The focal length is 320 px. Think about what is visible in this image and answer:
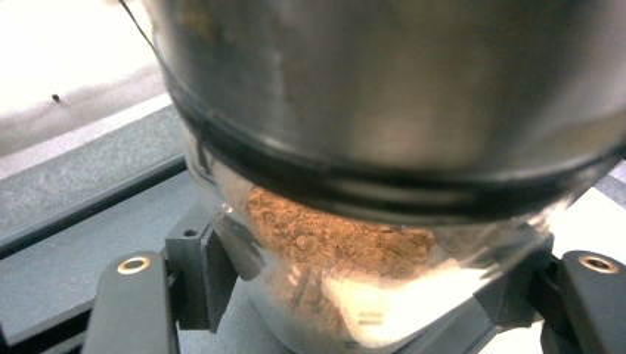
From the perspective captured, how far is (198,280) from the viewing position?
74 mm
